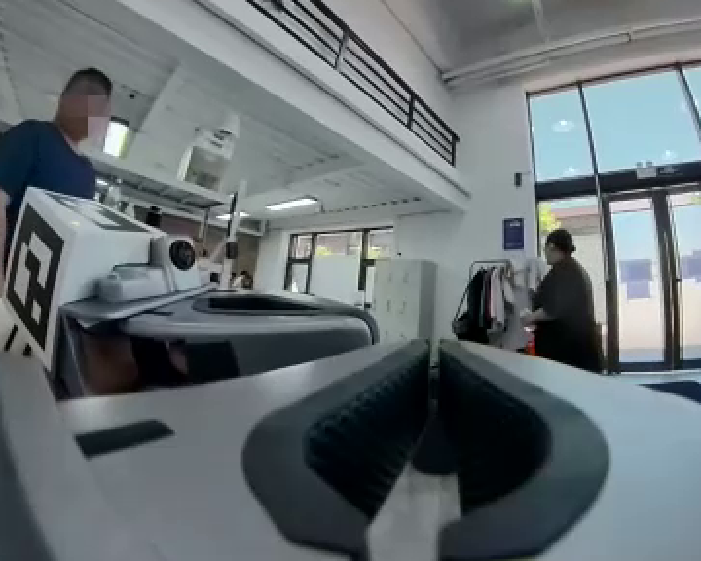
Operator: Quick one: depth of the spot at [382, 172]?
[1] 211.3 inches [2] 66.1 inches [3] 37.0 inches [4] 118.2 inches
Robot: 4
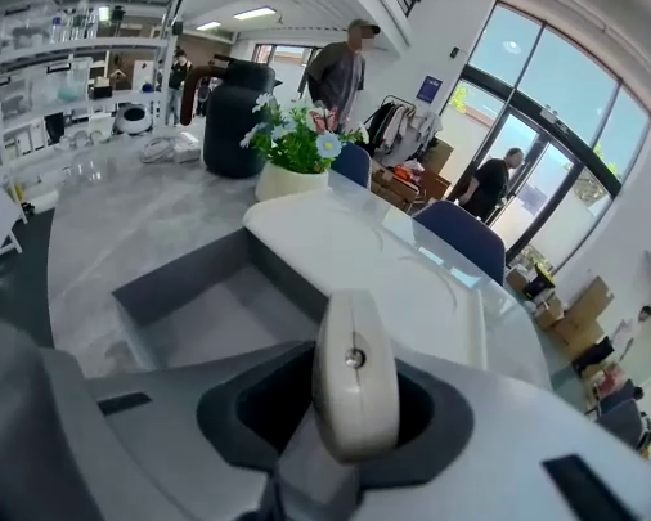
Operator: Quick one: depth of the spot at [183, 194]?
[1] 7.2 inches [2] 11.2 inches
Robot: 2
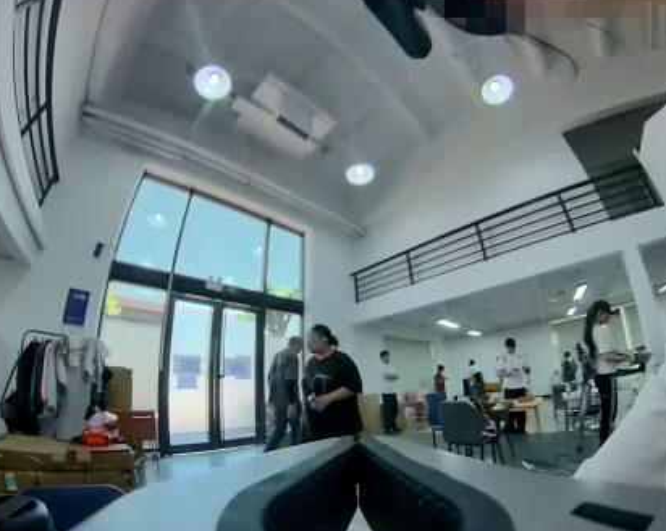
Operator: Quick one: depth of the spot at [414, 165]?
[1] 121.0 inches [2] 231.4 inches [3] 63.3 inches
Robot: 2
